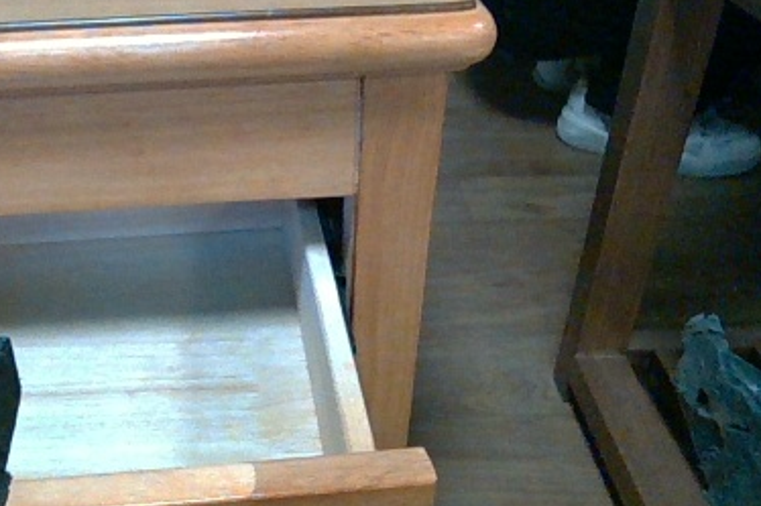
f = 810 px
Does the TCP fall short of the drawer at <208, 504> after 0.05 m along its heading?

yes

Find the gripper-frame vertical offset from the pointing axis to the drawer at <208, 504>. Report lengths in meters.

down by 0.129 m

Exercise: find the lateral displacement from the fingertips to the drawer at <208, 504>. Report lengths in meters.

left by 0.026 m

